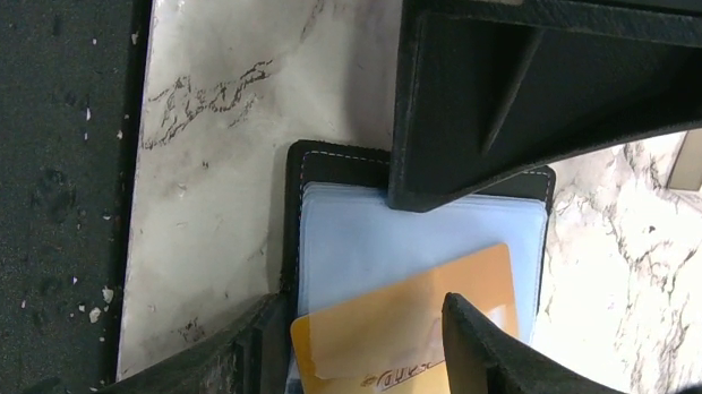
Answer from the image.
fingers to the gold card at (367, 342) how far The gold card at (367, 342) is 0.6 in away.
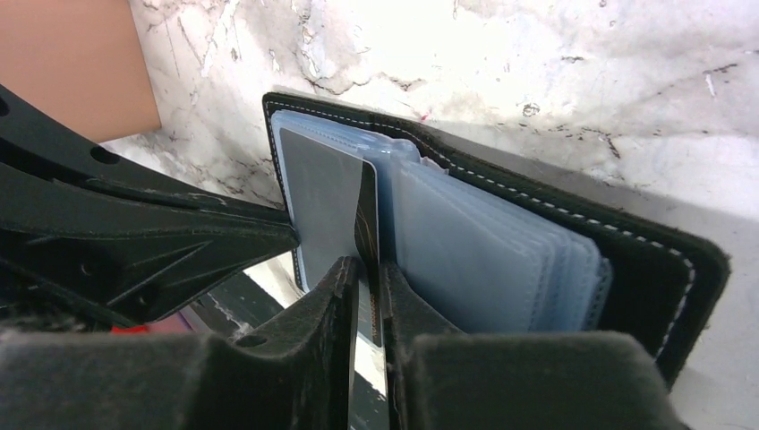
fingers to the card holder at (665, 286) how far The card holder at (665, 286) is 3.7 in away.
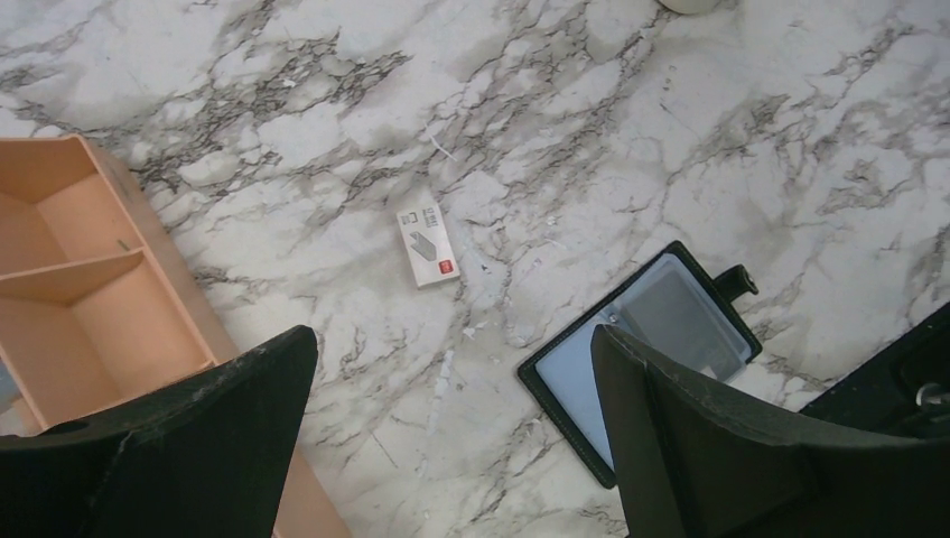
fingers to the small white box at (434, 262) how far The small white box at (434, 262) is 7.1 in away.
